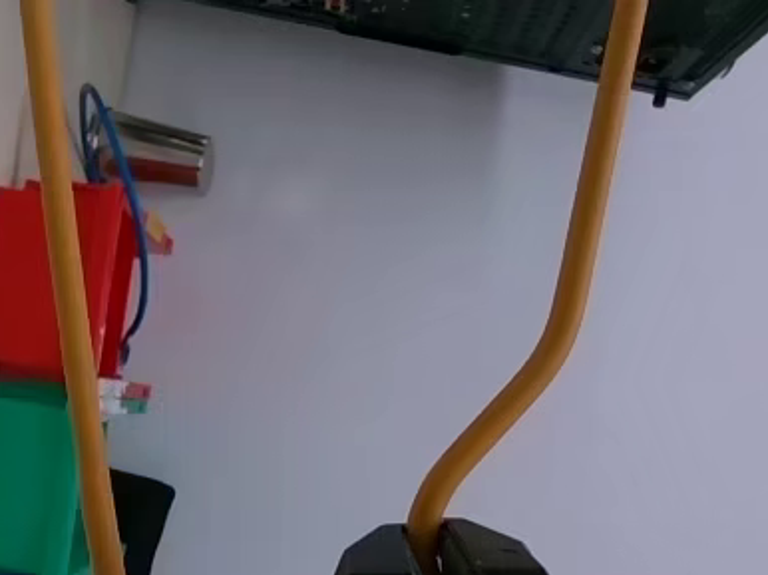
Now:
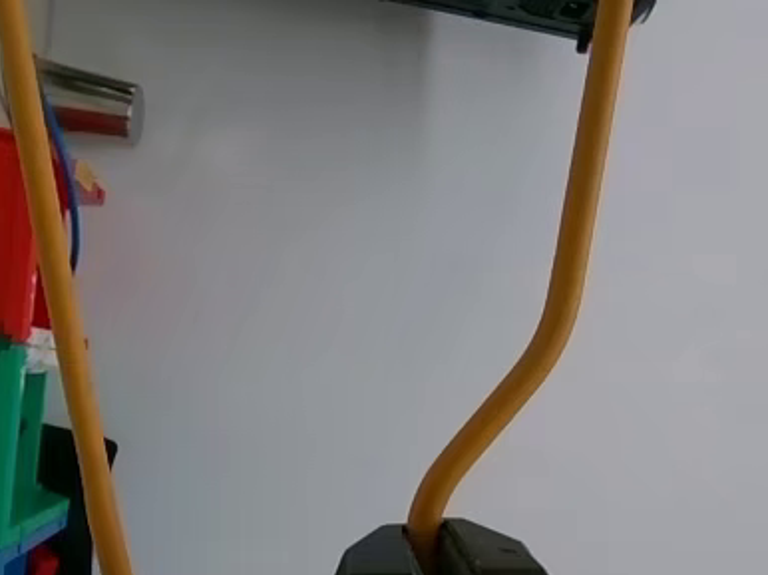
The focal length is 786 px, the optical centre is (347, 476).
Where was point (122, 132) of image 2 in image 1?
[193, 182]
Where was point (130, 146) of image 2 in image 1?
[200, 195]
